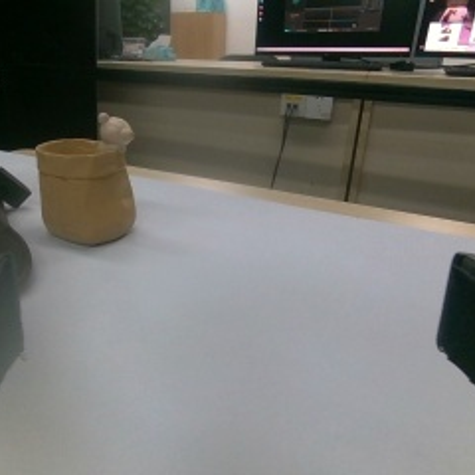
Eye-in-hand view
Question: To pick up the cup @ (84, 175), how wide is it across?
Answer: 7.6cm

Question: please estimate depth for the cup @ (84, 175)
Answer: 34.8cm

